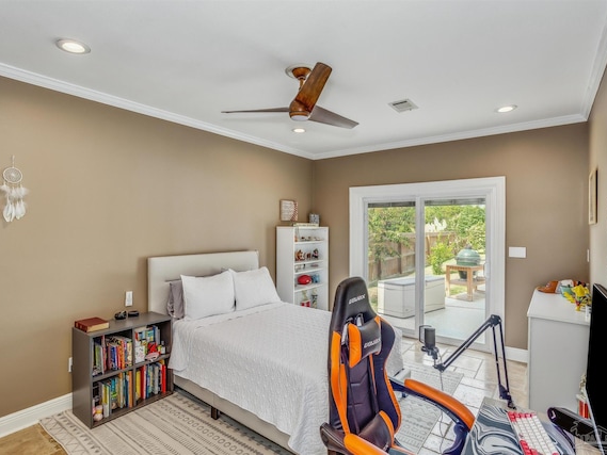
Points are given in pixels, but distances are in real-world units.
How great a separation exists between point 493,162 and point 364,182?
1.63 meters

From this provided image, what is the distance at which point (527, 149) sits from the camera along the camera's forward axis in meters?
4.05

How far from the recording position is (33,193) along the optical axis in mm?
2658

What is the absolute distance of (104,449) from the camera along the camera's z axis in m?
2.40

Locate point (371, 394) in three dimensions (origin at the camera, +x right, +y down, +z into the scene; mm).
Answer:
(344, 848, 1836)

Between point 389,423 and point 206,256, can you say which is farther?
point 206,256

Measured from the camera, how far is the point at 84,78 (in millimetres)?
2708

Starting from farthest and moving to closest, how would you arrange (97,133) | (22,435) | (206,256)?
(206,256) > (97,133) > (22,435)

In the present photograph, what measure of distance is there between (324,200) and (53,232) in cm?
367

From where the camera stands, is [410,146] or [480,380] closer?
[480,380]

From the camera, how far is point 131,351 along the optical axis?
293 cm

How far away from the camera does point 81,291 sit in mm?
2942

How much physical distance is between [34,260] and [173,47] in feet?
6.27

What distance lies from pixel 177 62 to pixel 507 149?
3.61 m

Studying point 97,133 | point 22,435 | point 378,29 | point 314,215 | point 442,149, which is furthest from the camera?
point 314,215

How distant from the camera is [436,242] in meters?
4.72

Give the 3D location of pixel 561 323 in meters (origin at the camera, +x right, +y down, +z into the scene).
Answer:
(1.72, 0.64, 2.47)

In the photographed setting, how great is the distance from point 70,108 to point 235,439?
9.51 feet

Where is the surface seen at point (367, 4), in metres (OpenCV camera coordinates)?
(0.32, -1.12, 1.83)

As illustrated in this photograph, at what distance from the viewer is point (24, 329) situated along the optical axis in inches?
103

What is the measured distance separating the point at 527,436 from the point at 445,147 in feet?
12.2

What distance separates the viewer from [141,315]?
3.23m

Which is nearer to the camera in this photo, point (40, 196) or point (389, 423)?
point (389, 423)
